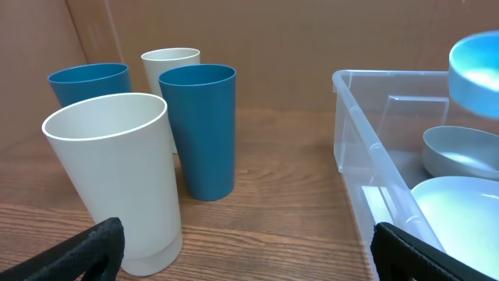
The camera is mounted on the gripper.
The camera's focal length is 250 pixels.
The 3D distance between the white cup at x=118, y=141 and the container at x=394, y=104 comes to 393 mm.
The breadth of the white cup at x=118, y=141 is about 77 mm.
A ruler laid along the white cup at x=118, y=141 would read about 175 mm.
